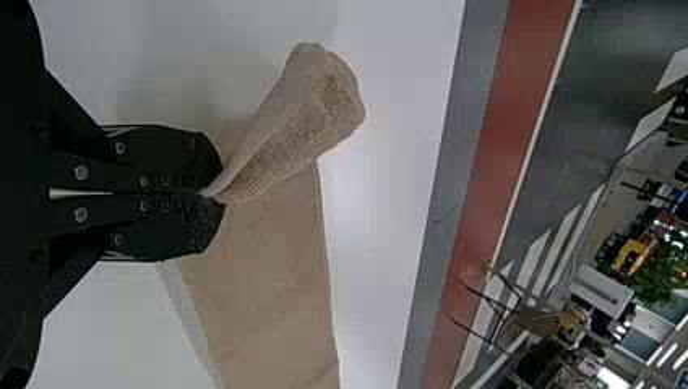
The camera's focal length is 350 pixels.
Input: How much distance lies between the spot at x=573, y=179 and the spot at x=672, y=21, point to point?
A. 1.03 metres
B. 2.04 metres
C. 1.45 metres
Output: B
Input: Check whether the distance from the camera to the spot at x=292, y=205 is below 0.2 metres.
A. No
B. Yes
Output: A
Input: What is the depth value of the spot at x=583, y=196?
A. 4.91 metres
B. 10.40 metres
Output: A
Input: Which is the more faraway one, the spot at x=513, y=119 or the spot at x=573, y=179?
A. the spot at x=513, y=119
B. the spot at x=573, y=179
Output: B
